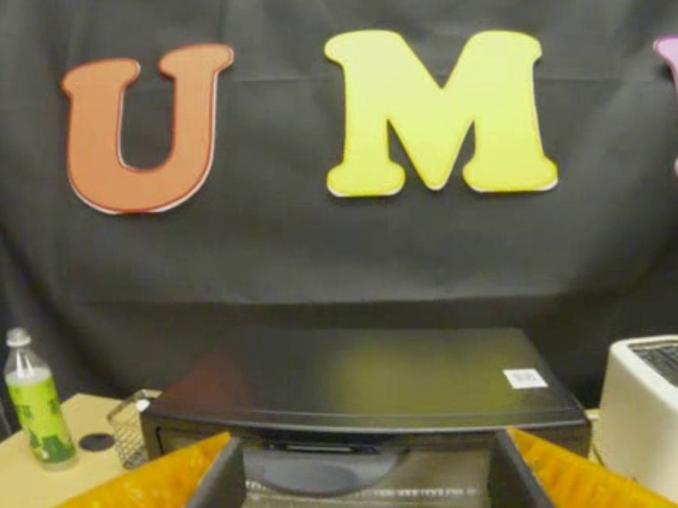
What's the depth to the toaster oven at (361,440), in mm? 306
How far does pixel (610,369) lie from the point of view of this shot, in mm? 482
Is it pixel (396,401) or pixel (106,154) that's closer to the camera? pixel (396,401)
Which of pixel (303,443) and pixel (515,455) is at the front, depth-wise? pixel (515,455)
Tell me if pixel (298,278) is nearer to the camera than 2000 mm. Yes
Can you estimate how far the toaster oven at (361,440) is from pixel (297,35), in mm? 699
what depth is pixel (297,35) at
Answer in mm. 736
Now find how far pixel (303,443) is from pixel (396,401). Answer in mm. 76
